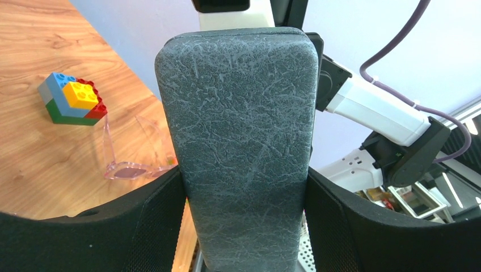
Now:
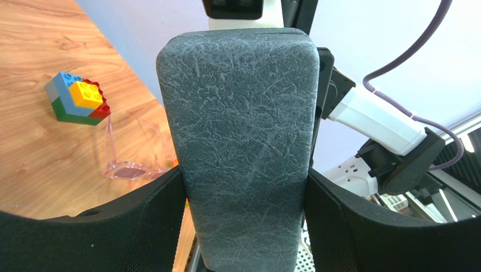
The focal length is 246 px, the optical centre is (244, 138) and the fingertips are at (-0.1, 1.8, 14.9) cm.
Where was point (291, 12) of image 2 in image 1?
[283, 3]
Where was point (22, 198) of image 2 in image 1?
[21, 204]
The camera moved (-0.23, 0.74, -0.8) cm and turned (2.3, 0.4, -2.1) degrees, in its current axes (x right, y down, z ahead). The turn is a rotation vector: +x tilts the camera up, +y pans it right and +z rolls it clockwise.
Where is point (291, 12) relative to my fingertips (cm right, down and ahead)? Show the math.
In image 1: (283, 3)
Lens distortion: small
Without the rotation = (283, 3) rotated by (-2.3, -0.4, 2.1) degrees = (285, 17)
Disparity in x = 285 - 291 = -6 px, too small to triangulate
Depth ~ 23.1 cm
Right of the camera = (x - centre x) * depth / focal length = (291 - 244) * 23.1 / 246 = 4.4 cm
Down from the camera = (y - centre y) * depth / focal length = (12 - 138) * 23.1 / 246 = -11.8 cm
From the fingertips = (right, down, depth) - fingertips = (4.4, -11.8, 23.1) - (-0.1, 1.8, 14.9) = (4.5, -13.6, 8.2) cm
Between the fingers? no
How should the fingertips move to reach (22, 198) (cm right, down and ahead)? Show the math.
In image 1: (21, 204)
Lens distortion: small
Without the rotation = (21, 204) rotated by (-2.3, -0.4, 2.1) degrees = (13, 207)
Disparity in x = 13 - 22 = -9 px, too small to triangulate
Depth ~ 26.0 cm
Right of the camera ~ -23.9 cm
Down from the camera ~ 6.4 cm
From the fingertips = (right, down, depth) - fingertips = (-23.9, 6.4, 26.0) - (-0.1, 1.8, 14.9) = (-23.8, 4.6, 11.1) cm
Between the fingers? no
